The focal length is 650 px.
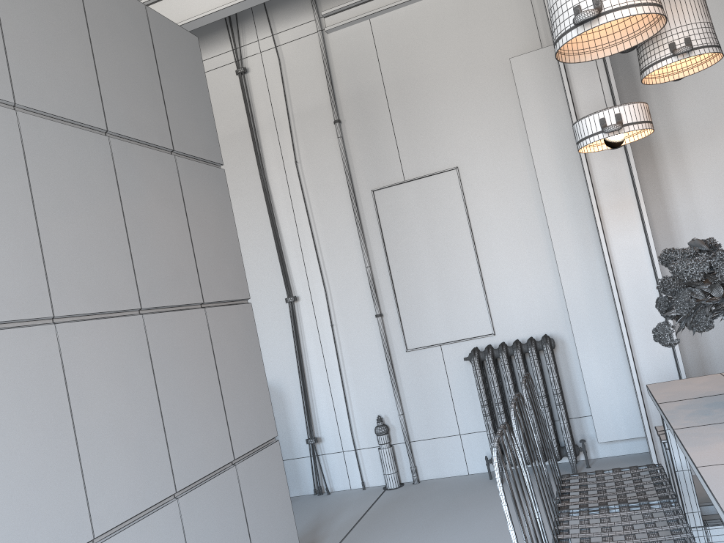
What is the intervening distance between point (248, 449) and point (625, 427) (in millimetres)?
2671

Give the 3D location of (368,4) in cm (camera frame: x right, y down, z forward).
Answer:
(6, -216, 526)

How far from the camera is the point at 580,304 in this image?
4.62 metres

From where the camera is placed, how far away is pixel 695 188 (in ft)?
14.4

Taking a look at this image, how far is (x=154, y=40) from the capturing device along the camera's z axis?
349 cm

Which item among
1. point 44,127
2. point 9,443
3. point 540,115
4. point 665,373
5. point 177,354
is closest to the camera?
point 9,443

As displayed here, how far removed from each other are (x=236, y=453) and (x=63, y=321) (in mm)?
1255

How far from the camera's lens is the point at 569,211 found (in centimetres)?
464

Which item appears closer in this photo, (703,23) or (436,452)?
(703,23)

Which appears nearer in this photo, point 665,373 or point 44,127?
point 44,127

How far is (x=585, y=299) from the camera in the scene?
4609mm

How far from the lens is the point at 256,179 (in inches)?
221

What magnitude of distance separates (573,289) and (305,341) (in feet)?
7.21

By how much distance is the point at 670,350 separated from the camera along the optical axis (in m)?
4.03

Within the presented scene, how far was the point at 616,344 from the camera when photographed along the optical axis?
454 cm

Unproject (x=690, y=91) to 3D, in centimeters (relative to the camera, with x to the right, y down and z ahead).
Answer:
(223, -122, 439)

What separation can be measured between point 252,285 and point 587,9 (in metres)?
3.87

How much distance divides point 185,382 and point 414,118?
9.84 ft

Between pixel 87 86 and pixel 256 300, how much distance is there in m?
2.95

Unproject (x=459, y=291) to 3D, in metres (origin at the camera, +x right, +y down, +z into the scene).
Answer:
(0.76, 0.15, 5.05)

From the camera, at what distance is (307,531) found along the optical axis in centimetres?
450

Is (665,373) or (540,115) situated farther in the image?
(540,115)

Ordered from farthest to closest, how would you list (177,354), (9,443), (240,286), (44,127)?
(240,286), (177,354), (44,127), (9,443)
